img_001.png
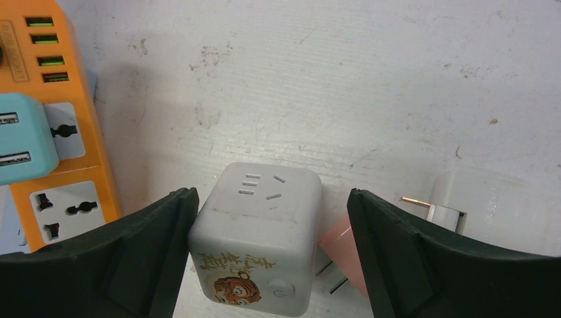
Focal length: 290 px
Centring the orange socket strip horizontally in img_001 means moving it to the right.
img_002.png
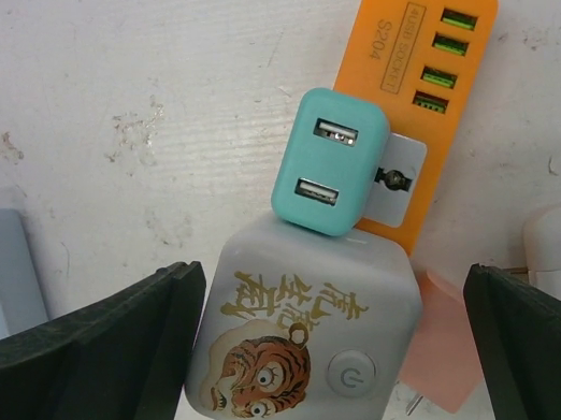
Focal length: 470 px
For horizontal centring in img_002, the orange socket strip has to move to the left.
